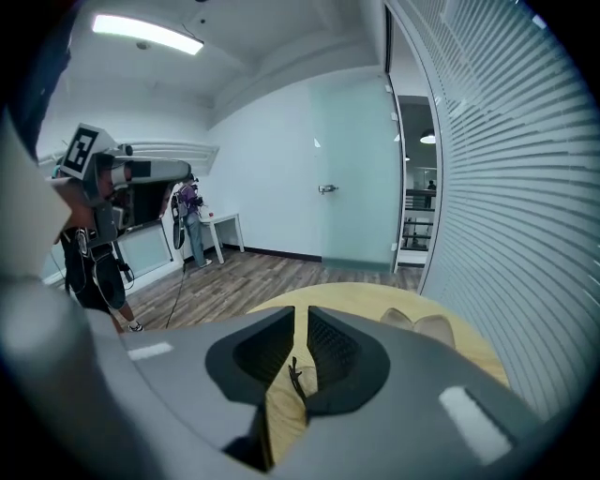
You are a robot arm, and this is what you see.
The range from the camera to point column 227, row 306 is 1.3 metres.
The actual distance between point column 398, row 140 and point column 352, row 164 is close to 0.5 metres.
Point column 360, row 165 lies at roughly 1.3 metres from the camera.
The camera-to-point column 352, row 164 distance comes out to 1.3 metres.
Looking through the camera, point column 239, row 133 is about 1.8 metres away.
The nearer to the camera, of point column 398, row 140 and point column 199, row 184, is point column 398, row 140.
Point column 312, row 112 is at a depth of 1.3 metres.
